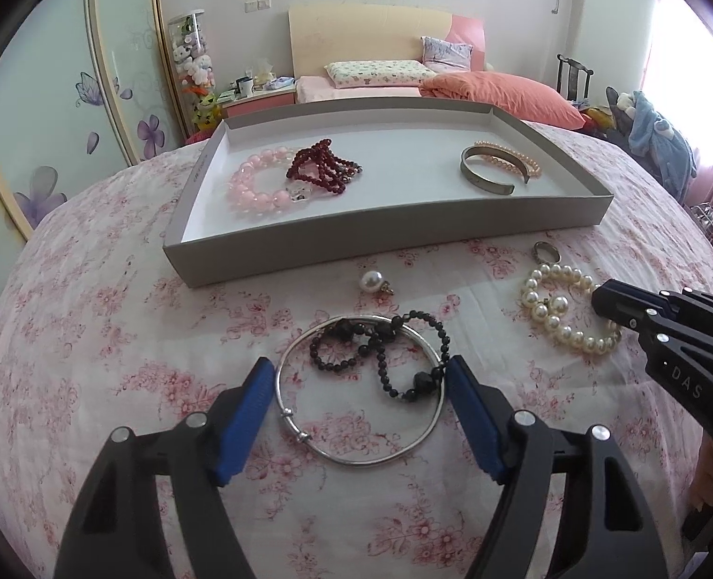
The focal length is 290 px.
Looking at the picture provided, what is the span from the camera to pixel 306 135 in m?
0.263

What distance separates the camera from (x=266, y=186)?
0.205m

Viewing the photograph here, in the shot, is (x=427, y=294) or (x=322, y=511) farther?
(x=427, y=294)

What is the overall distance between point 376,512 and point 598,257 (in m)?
0.223

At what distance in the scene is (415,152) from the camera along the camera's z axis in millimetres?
240

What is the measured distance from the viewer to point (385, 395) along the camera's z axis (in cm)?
11.5

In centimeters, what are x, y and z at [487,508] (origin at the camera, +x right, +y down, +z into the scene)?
(5.2, 8.8, 8.1)

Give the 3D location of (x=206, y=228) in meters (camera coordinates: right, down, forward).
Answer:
(-0.105, -0.043, 0.178)

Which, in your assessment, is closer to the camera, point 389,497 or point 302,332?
point 389,497

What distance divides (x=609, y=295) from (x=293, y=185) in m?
0.225

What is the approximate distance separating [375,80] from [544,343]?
174.1 centimetres

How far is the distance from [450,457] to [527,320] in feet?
0.271

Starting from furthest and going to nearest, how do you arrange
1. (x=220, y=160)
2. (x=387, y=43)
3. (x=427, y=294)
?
(x=387, y=43), (x=220, y=160), (x=427, y=294)

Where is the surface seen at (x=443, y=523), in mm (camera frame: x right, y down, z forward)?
(33, 90, 80)

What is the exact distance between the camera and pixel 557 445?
0.197 feet

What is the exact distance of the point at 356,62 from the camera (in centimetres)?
147.1

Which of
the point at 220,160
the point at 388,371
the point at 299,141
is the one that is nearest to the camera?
the point at 388,371

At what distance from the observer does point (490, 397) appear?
82 mm

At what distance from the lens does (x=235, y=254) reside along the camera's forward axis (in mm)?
136

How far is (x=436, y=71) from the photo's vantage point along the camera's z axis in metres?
1.466

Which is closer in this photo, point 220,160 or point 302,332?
point 302,332

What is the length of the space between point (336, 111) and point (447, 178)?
5.86 inches

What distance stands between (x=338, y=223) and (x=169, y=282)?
114 mm
